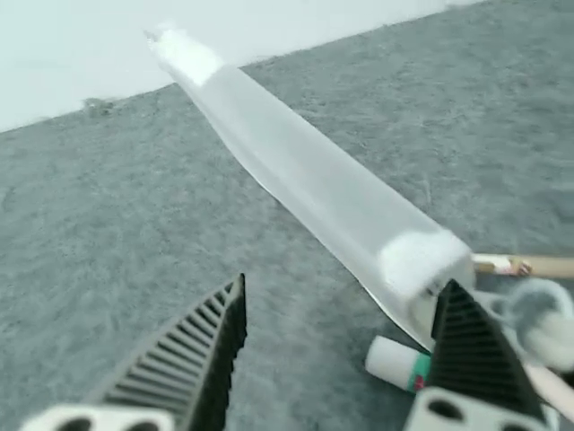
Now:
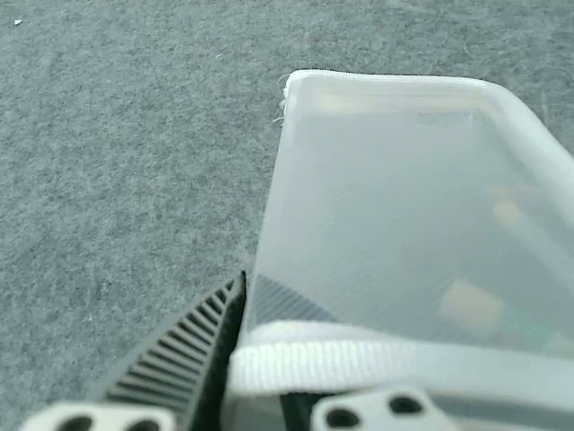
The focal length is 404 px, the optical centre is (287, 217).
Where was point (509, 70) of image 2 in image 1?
[396, 155]
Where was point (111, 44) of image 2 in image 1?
[60, 172]
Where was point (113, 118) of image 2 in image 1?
[65, 239]
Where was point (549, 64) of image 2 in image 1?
[423, 146]
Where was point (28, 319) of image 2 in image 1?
out of view
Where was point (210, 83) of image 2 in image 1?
[152, 196]
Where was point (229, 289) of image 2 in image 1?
on the gripper
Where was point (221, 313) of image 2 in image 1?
on the gripper
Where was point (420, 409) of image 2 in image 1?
on the gripper
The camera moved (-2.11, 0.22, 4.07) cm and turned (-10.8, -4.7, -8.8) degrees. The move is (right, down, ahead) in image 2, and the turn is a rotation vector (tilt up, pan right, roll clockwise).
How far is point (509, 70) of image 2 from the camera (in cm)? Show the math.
In image 1: (396, 155)
Lens distortion: small
With the camera's turn undone = (396, 155) rotated by (10.8, 4.7, 8.8) degrees = (453, 93)
Shift in x = 453 - 509 = -56 px
Pixels from centre = 453 - 287 = 166 px
Depth = (focal length · move right - pixels from centre · move ahead) / shift = (404 · (-2.11) - 166 · 4.07) / (-56) = (-852.44 - 675.62) / (-56) = -1528.06 / (-56) = 27.3 cm
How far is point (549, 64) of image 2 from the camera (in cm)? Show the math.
In image 1: (423, 146)
Lens distortion: small
With the camera's turn undone = (423, 146) rotated by (10.8, 4.7, 8.8) degrees = (485, 87)
Shift in x = 485 - 549 = -64 px
Pixels from centre = 485 - 287 = 198 px
Depth = (focal length · move right - pixels from centre · move ahead) / shift = (404 · (-2.11) - 198 · 4.07) / (-64) = (-852.44 - 805.86) / (-64) = -1658.3 / (-64) = 25.9 cm
